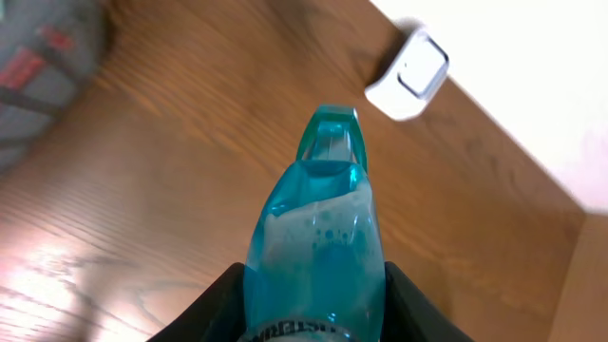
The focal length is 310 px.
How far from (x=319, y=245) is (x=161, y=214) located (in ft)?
1.259

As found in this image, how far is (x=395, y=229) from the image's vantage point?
0.582m

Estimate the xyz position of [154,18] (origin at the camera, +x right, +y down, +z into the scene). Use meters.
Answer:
(-0.196, -0.197, 0.393)

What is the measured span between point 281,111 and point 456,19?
32.0cm

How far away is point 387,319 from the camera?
0.078m

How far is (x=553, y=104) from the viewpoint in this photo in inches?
22.68

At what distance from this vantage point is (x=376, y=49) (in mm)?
547

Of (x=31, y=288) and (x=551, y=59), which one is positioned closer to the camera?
(x=31, y=288)

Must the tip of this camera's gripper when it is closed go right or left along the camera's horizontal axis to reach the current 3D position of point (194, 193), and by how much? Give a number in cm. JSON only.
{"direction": "left", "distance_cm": 15.4}

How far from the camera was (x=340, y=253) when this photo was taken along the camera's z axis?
7.8 centimetres

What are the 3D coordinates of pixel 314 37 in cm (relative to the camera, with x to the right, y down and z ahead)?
(1.3, -21.5, 49.4)

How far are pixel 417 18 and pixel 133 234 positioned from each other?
1.817ft

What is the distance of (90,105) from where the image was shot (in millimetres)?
367

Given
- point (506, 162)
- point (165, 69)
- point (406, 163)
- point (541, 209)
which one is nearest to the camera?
point (165, 69)

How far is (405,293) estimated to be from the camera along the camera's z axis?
7.3 cm

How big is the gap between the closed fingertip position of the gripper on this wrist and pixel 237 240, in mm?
377

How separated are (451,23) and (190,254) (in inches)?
21.40

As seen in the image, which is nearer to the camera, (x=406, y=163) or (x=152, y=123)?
(x=152, y=123)

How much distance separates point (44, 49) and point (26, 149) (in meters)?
0.113

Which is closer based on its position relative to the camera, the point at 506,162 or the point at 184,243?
the point at 184,243

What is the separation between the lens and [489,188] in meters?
0.702

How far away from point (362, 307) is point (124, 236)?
0.401 metres

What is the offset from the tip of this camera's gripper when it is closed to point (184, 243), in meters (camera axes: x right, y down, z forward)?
(-0.166, 0.065, 0.325)

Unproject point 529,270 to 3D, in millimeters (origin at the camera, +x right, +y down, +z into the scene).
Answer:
(575, 255, 788)

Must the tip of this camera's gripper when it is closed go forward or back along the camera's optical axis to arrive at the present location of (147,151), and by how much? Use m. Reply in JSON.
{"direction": "forward", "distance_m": 0.301}

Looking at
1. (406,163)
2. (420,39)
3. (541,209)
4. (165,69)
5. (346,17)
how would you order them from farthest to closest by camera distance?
(541,209) → (406,163) → (346,17) → (420,39) → (165,69)

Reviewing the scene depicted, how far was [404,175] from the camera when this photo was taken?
586mm
